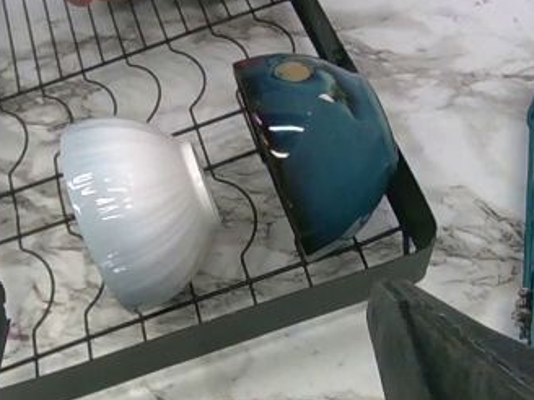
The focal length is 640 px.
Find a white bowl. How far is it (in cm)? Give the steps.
Position in the image: (137, 192)
Edges: (109, 118), (176, 293)
Span in pixels = √((176 - 109)² + (293 - 118)²) = 187 px
True span ≈ 10.3 cm
Distance = focal length · true span / span in pixels = 640 · 10.3 / 187 = 35.3 cm
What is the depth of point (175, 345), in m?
0.351
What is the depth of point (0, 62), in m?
0.559
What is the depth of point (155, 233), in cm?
33.2
